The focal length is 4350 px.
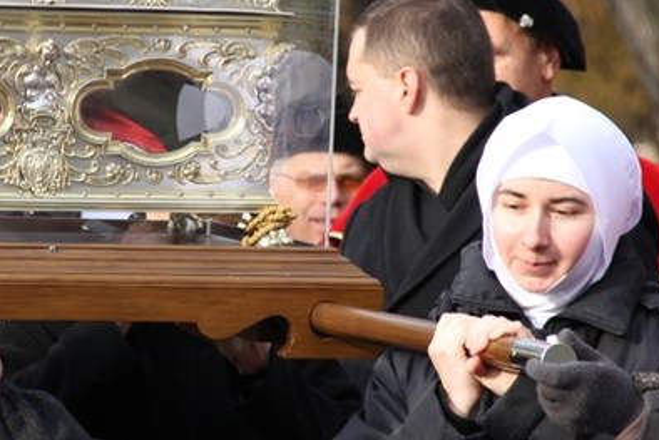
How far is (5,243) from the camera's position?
28.3 feet

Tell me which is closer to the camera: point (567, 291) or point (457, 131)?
point (567, 291)

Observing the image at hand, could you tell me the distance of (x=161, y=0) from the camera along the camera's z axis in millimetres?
9160

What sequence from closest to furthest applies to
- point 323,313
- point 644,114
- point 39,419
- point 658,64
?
point 39,419
point 323,313
point 658,64
point 644,114

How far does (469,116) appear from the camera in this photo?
9.64 m

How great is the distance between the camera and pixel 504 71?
38.3 feet

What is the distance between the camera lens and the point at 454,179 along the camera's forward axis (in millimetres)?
9545

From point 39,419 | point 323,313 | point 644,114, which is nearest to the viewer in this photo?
point 39,419

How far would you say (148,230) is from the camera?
9226mm

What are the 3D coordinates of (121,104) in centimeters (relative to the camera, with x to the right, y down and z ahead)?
(-45, -25, 929)

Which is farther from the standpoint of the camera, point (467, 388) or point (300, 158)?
point (300, 158)

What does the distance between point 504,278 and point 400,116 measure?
5.83ft

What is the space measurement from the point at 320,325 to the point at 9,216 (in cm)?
93

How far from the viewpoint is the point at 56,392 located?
9.01 meters

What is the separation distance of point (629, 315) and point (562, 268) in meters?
0.15

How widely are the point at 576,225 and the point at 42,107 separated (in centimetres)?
171

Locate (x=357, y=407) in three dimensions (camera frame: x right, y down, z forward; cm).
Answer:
(6, 41, 947)

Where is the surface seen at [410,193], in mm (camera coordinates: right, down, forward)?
(185, -61, 9916)

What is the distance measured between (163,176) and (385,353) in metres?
1.29

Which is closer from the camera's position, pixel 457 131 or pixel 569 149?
pixel 569 149

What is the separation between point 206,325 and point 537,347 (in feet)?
5.66

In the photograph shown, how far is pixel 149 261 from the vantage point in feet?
28.2

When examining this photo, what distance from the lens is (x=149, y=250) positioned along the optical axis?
8.70 meters
